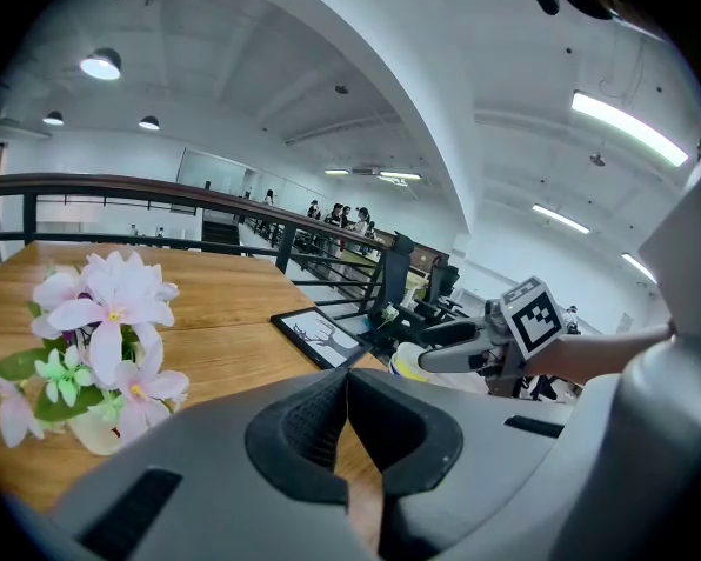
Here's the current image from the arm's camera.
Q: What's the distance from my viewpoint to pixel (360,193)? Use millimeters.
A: I'd estimate 5695 mm.
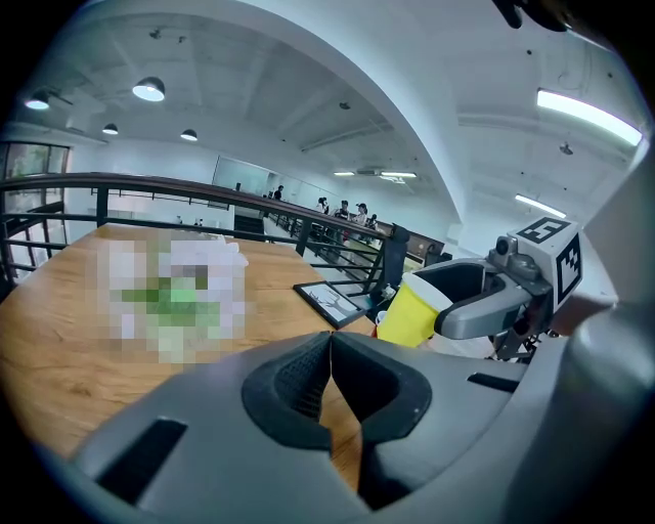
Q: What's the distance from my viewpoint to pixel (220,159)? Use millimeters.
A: I'd estimate 3998 mm.
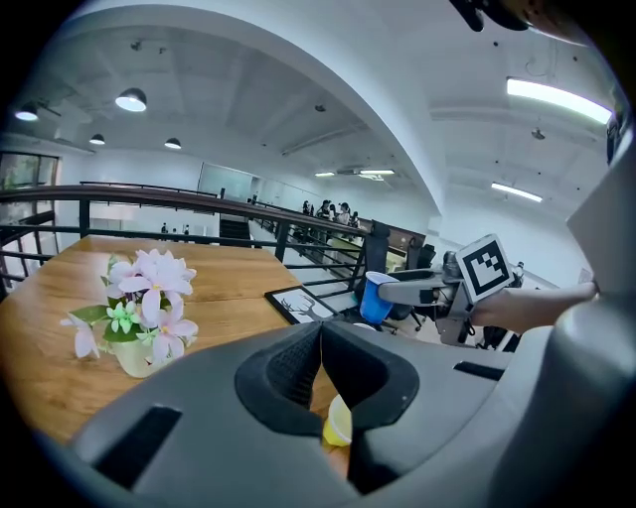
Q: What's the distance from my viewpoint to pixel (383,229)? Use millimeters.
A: I'd estimate 1530 mm.
